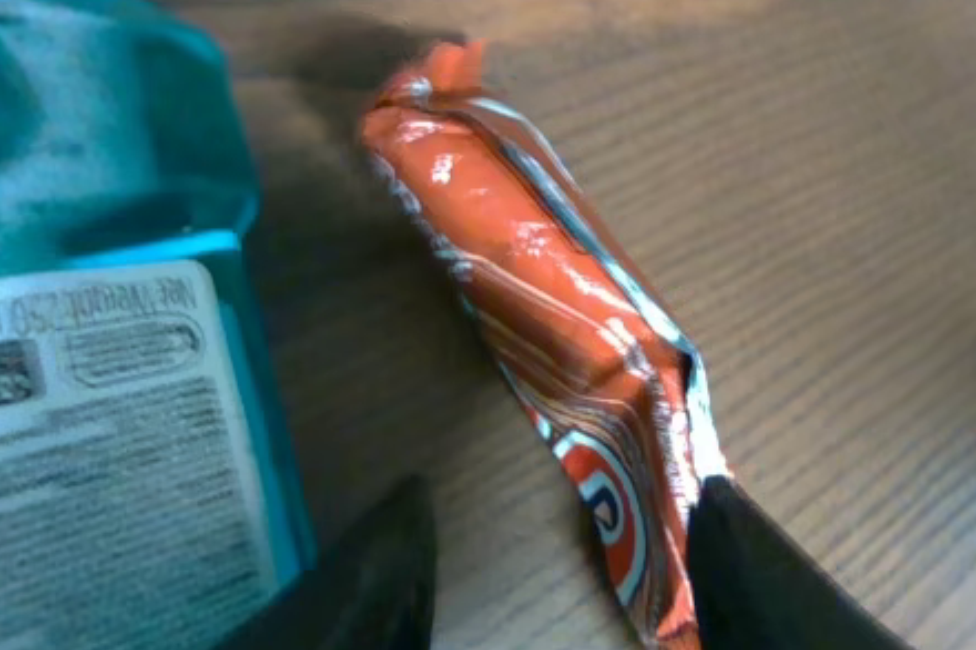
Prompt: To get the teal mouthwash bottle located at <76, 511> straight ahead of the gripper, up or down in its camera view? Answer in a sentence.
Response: That's a move up.

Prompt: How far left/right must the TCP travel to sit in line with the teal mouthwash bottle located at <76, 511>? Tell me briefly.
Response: 1.9 in to the left.

